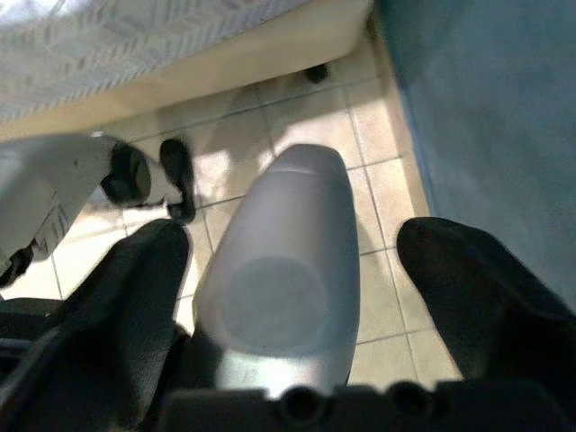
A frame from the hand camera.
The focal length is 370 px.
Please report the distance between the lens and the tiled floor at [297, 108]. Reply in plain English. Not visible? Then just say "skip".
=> 80.3 centimetres.
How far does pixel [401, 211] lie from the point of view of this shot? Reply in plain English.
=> Close to 78.7 centimetres.
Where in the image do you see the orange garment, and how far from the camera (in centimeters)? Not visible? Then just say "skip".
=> skip
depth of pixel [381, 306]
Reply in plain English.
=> It's 79.5 centimetres away.
